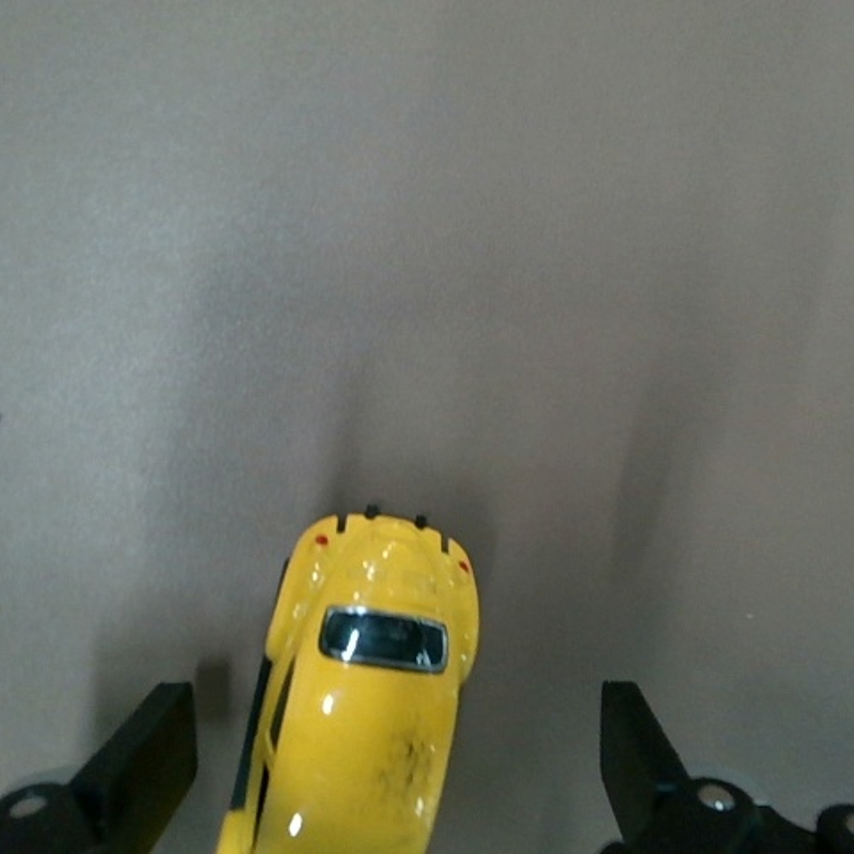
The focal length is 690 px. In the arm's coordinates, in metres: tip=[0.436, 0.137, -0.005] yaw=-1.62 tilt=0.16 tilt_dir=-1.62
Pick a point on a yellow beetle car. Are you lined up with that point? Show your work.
Yellow beetle car: pixel (372, 632)
Where the gripper would land: (399, 695)
Offset right in the image: about -0.007 m
Offset up in the image: about 0.029 m
Image right, in the arm's axes = (cos(yaw), sin(yaw)) = (cos(-1.62), sin(-1.62)) = (-0.049, -0.999)
Image up, in the arm's axes = (-sin(yaw), cos(yaw)) = (0.999, -0.049)
Move = offset right * image right + offset up * image up = -0.007 * (-0.049, -0.999) + 0.029 * (0.999, -0.049) = (0.029, 0.006) m
Target = tip + move = (0.436, 0.137) + (0.029, 0.006) = (0.465, 0.143) m
Length of the move = sqrt(0.029^2 + 0.006^2) = 0.030 m
Lined up (within 0.02 m)? 0.030 >= 0.02, so no
